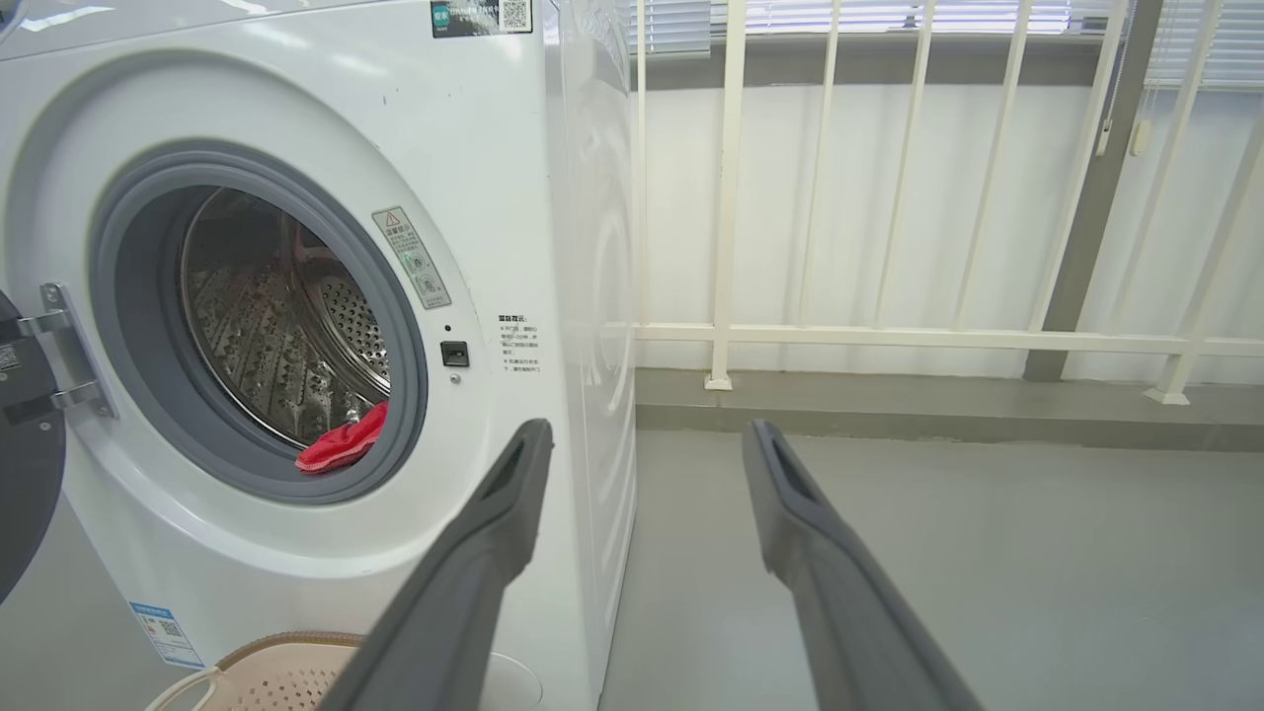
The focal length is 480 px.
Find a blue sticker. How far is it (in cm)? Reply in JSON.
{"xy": [155, 618], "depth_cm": 54.7}
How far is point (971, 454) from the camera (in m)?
1.027
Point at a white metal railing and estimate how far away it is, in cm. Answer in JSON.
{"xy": [932, 339], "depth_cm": 113.5}
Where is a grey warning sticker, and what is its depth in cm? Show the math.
Location: (392, 220)
Opposite edges: (385, 209), (441, 306)
Span in pixels = √((441 - 385)² + (306 - 209)²) = 112 px
True span ≈ 8.2 cm
Distance = focal length · true span / span in pixels = 480 · 8.2 / 112 = 35.1 cm
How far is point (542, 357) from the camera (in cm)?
36.7
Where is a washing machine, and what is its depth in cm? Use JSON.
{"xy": [313, 189], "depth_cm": 36.1}
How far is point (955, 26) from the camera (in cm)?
95.8
